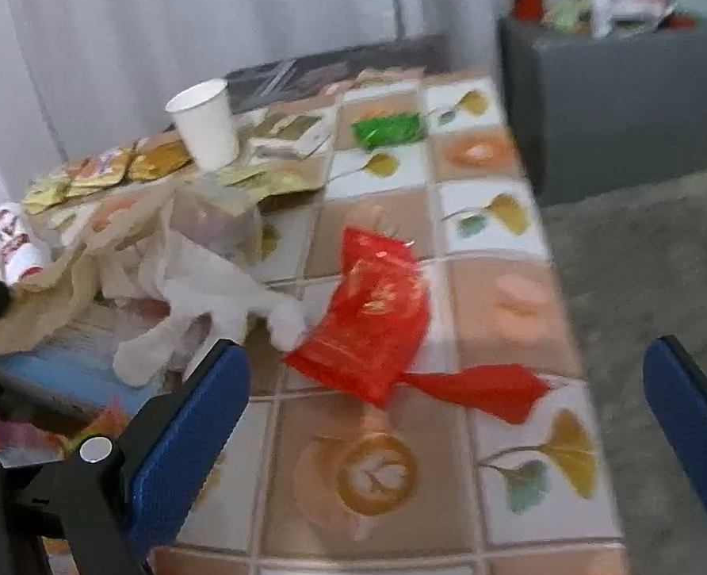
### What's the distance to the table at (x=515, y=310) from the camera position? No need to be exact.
27 centimetres

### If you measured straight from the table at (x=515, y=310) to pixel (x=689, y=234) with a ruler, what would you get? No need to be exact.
88 centimetres

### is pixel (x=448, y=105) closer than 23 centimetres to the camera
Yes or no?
No

